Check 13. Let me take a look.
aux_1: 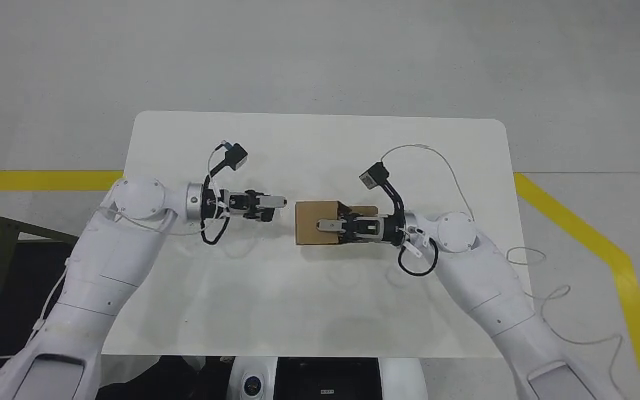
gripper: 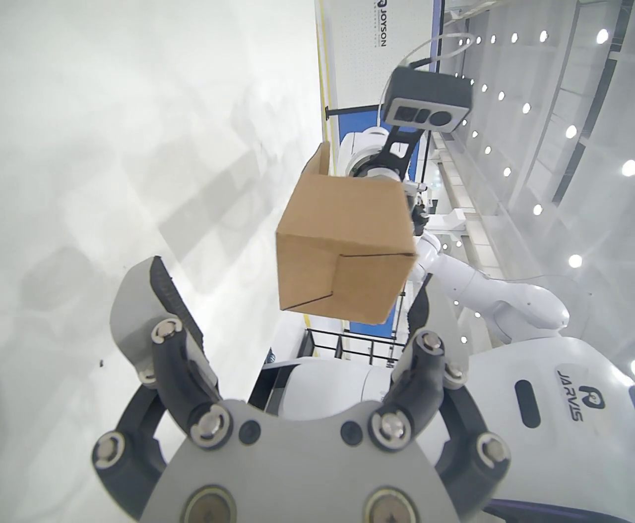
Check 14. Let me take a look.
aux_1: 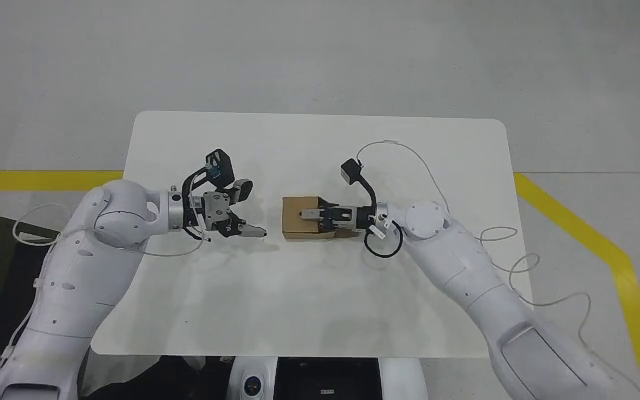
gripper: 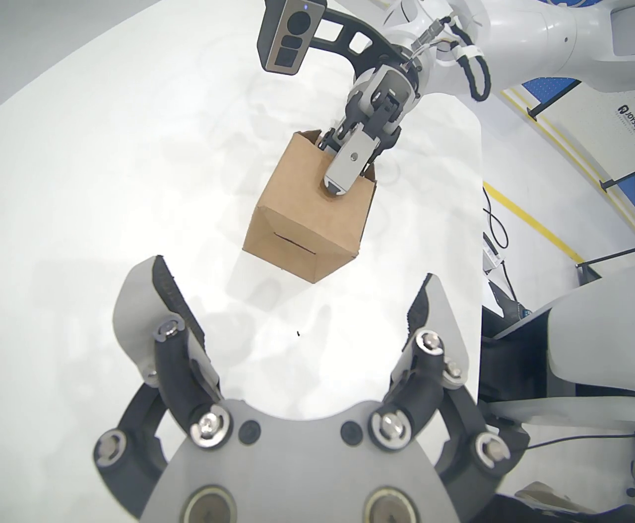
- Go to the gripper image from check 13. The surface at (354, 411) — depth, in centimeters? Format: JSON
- {"estimate_cm": 6.0}
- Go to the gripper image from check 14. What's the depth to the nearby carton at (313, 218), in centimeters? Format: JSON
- {"estimate_cm": 17.8}
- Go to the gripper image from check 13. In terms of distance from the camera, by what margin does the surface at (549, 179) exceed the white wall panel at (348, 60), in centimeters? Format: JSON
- {"estimate_cm": 142.4}
